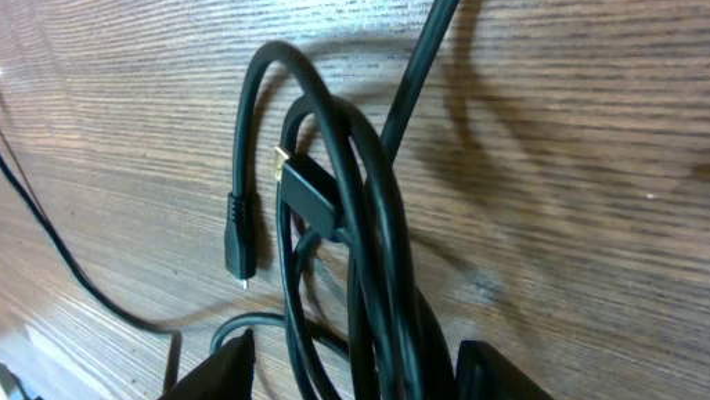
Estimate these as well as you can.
* **the spot at (x=696, y=90)-to-spot at (x=454, y=313) depth gap:** 60 mm
* **3D distance between the spot at (x=696, y=90) and the spot at (x=258, y=299):** 188 mm
* **depth reading for the spot at (x=619, y=331):** 121 mm
* **the spot at (x=442, y=269) depth from viewpoint:** 148 mm
* **the spot at (x=399, y=258) z distance from camera:** 91 mm
* **distance camera to the spot at (x=258, y=299):** 219 mm
* **camera range to the spot at (x=680, y=71):** 92 mm
